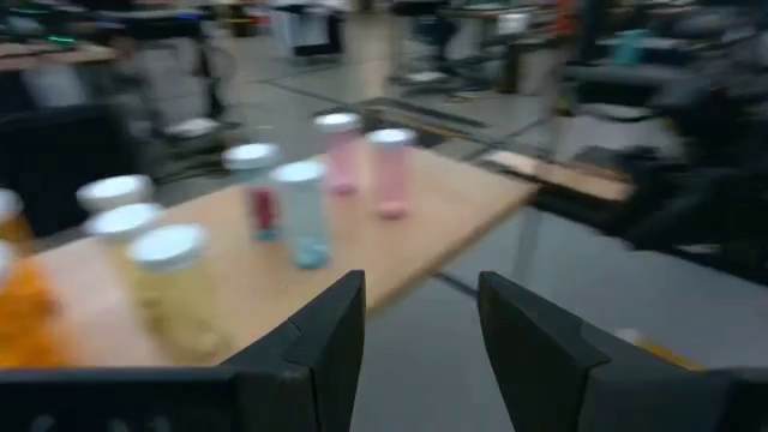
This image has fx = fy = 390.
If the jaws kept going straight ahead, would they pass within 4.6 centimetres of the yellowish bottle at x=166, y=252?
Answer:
No
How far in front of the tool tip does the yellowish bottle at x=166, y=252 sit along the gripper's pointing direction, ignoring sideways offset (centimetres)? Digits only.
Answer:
4.5
